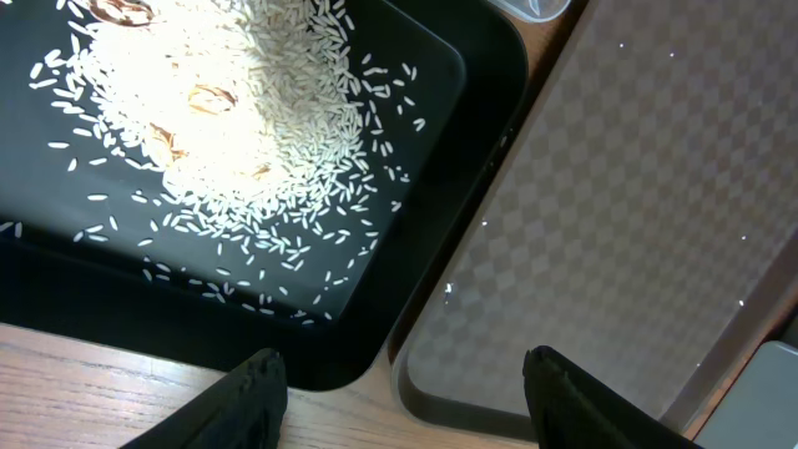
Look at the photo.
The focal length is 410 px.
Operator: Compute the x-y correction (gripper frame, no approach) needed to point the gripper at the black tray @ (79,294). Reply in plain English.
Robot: Shift 0.137 metres left and 0.029 metres down.
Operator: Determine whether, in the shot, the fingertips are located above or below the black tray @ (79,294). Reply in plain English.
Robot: The fingertips appear below the black tray @ (79,294) in the shot.
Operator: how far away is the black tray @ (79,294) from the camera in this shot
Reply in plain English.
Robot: About 0.170 metres from the camera.
